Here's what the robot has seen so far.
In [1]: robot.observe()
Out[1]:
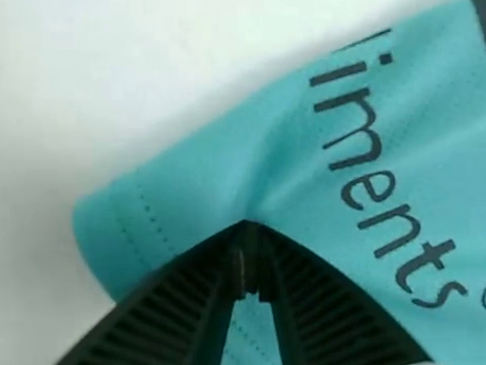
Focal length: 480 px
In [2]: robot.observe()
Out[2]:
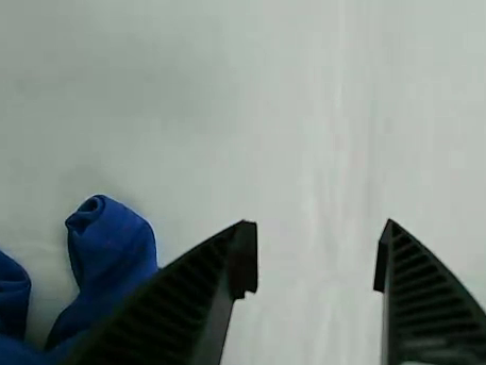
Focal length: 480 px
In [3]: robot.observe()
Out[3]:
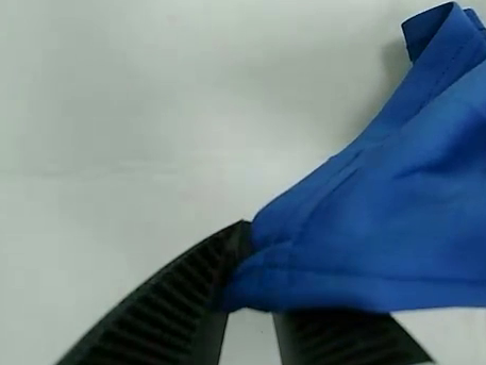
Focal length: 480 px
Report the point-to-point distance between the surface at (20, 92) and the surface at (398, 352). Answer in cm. My estimate is 32.9 cm.
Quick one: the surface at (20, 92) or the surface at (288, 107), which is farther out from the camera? It's the surface at (20, 92).
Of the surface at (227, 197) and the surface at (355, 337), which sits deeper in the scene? The surface at (227, 197), by depth.
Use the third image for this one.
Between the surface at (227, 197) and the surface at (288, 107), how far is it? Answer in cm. Somewhere around 6.6 cm.
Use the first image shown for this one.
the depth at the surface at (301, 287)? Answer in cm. Depth: 10.4 cm.
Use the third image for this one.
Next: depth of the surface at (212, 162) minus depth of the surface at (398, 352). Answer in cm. The surface at (212, 162) is 20.6 cm farther back.
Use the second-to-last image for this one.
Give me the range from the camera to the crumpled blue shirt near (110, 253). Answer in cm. I'd say 22.3 cm.
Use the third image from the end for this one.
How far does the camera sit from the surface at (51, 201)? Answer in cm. Estimated at 11.5 cm.
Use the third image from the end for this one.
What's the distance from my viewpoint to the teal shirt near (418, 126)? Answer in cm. The camera is 10.6 cm from the teal shirt near (418, 126).
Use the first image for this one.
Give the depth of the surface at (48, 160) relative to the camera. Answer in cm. It's roughly 11.2 cm from the lens.
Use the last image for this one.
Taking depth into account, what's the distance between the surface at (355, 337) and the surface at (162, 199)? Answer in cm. They're about 23.0 cm apart.
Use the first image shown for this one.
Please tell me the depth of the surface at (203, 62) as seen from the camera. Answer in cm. Around 10.3 cm.
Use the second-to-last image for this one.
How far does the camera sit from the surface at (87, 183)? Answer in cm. Around 25.1 cm.
